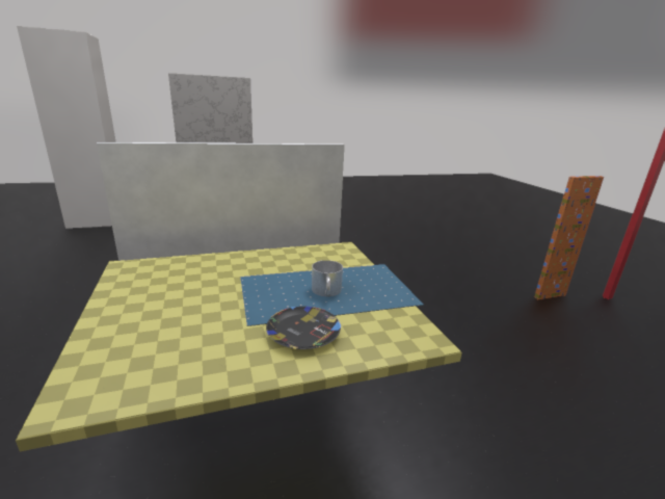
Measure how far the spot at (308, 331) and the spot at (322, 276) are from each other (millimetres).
178 millimeters
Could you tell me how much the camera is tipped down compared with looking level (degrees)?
22°
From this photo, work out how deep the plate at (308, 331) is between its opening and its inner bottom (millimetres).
10 millimeters
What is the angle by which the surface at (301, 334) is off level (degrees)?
0°
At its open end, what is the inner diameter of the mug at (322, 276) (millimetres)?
81 millimeters
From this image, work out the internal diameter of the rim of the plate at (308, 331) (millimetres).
162 millimeters
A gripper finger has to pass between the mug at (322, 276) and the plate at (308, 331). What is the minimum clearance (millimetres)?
55 millimeters
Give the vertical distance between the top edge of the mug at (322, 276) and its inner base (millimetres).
68 millimeters
